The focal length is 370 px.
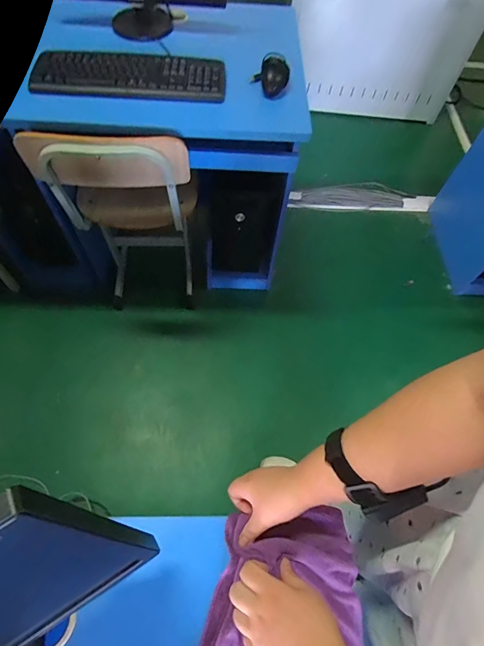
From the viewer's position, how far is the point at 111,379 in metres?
1.262

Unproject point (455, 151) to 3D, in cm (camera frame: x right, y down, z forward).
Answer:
(131.2, -105.3, 227.7)

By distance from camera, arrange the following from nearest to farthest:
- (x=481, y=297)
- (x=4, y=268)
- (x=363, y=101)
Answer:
(x=4, y=268), (x=481, y=297), (x=363, y=101)

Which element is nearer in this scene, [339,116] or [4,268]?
[4,268]

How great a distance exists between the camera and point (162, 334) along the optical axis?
1342mm

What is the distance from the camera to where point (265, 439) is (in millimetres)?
1272

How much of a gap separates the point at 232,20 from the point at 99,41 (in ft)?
1.248

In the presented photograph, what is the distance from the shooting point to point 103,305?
1.501 m

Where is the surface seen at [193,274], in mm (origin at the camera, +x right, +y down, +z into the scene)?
(-194, -194, 1488)

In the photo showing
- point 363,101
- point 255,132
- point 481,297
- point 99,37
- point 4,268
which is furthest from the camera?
point 363,101

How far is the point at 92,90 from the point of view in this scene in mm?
895

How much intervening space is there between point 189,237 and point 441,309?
1.064m

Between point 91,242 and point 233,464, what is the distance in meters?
0.931

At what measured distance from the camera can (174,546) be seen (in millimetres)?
462

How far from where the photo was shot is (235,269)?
1.451 metres

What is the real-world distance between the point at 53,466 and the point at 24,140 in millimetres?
916

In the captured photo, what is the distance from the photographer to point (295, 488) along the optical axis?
421 millimetres

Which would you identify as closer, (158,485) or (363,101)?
(158,485)

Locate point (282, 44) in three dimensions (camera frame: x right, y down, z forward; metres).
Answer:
(0.104, -0.713, 0.952)

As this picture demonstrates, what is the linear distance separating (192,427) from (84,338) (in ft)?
1.576

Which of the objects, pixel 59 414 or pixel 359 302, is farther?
pixel 359 302

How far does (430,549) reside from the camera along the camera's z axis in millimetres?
385

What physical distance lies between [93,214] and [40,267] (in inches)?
15.88
